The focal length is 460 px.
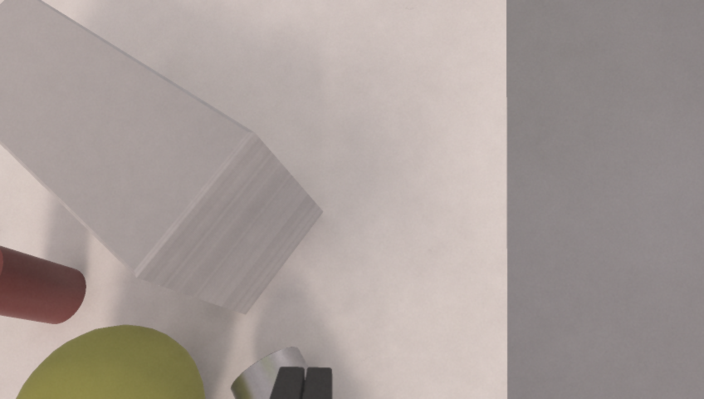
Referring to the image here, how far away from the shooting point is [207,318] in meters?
0.186

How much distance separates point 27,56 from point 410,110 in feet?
0.498

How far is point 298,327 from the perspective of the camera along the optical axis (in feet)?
0.574

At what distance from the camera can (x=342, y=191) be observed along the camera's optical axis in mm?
193

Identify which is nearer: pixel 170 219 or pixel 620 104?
pixel 170 219

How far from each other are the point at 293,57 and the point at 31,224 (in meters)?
0.157

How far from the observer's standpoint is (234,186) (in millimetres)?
137

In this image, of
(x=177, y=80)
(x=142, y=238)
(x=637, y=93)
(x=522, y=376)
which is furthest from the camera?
(x=177, y=80)

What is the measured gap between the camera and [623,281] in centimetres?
15.3

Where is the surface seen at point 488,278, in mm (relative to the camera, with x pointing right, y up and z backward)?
(49, -28, -164)

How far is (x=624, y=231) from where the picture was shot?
0.520 feet

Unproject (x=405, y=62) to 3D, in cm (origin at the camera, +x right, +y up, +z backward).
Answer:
(2.5, 6.3, -21.0)

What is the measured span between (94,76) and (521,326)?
0.561 ft

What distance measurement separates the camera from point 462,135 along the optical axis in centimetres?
18.8

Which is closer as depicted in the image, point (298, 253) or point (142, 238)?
point (142, 238)

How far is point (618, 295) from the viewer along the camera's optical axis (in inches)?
5.97

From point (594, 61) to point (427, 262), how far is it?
4.24 inches
